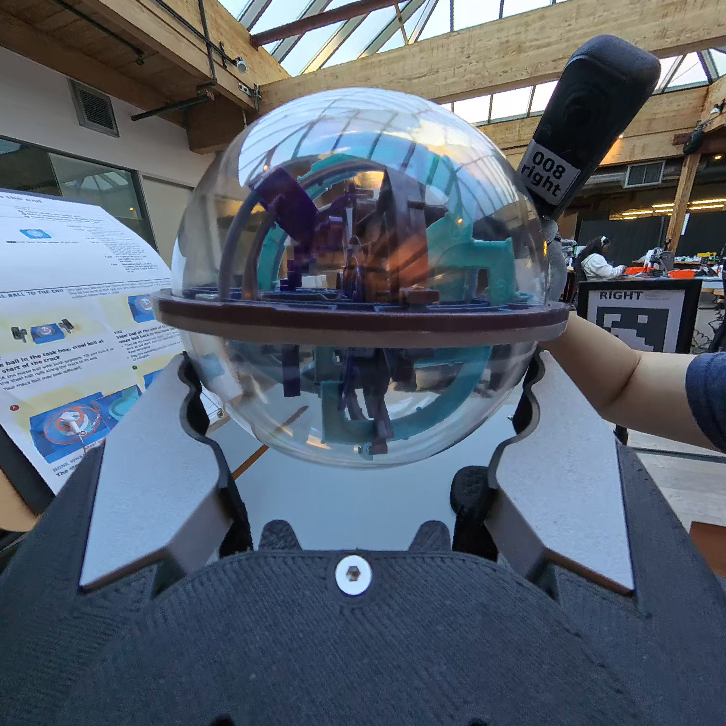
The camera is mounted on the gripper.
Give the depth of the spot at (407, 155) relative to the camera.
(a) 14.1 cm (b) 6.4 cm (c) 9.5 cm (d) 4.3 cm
c
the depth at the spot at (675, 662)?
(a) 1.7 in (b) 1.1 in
a
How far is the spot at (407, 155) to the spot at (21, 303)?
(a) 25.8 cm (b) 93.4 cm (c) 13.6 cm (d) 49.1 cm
d
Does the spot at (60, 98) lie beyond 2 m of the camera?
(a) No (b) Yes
b
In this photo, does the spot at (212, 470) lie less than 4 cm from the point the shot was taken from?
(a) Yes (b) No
b
